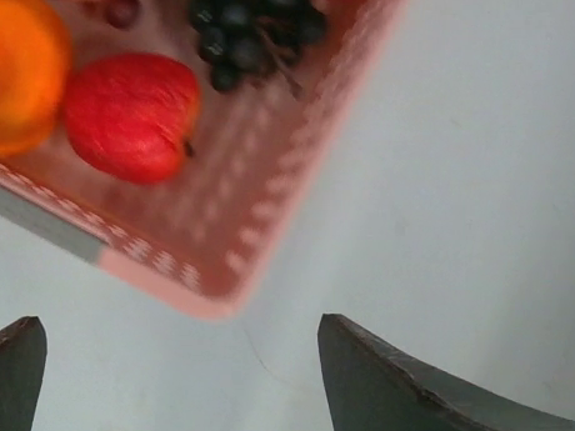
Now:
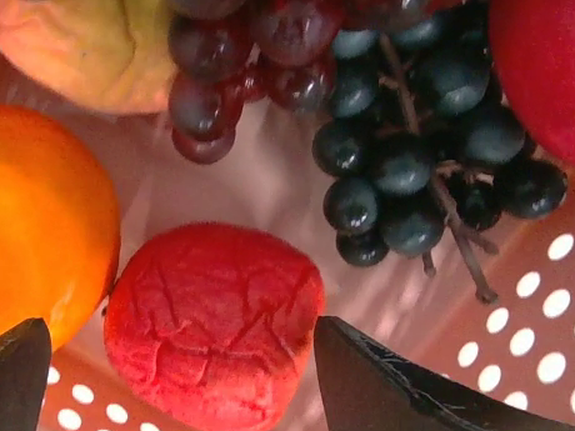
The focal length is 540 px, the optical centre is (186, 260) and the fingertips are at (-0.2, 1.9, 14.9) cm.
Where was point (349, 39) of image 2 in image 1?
out of view
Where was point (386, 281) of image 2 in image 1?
[246, 112]
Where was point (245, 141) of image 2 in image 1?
[150, 28]
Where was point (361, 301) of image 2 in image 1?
[232, 127]
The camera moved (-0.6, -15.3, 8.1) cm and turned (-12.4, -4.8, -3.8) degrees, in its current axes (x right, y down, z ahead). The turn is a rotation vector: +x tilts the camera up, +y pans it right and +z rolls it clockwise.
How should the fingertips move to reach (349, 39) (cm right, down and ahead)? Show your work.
In image 1: out of view, so can't triangulate
Estimated depth ≈ 13.7 cm
Right of the camera = (x − centre x) × depth ÷ focal length = (349 − 186) × 13.7 ÷ 540 = 4.1 cm
Down from the camera = (y − centre y) × depth ÷ focal length = (39 − 260) × 13.7 ÷ 540 = -5.6 cm
Offset = (right, down, depth) − fingertips = (4.1, -5.6, 13.7) − (-0.2, 1.9, 14.9) = (4.3, -7.5, -1.2) cm
Between the fingers? no
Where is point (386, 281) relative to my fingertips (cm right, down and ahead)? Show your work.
In image 1: (246, 112)
Lens distortion: small
Without the rotation = (246, 112) rotated by (12.4, 4.8, 3.8) degrees = (315, -21)
Parallax in y = -21 − 281 = -302 px
Pixels from centre = -21 − 260 = -281 px
Depth = (focal length × move down − pixels from centre × move ahead) ÷ parallax = (540 × (-15.3) − (-281) × 8.1) ÷ (-302) = (-8262 − (-2276.1)) ÷ (-302) = -5985.9 ÷ (-302) = 19.8 cm
Right of the camera = (x − centre x) × depth ÷ focal length = (386 − 186) × 19.8 ÷ 540 = 7.3 cm
Down from the camera = (y − centre y) × depth ÷ focal length = (281 − 260) × 19.8 ÷ 540 = 0.8 cm
Offset = (right, down, depth) − fingertips = (7.3, 0.8, 19.8) − (-0.2, 1.9, 14.9) = (7.5, -1.1, 4.9) cm
Between the fingers? no
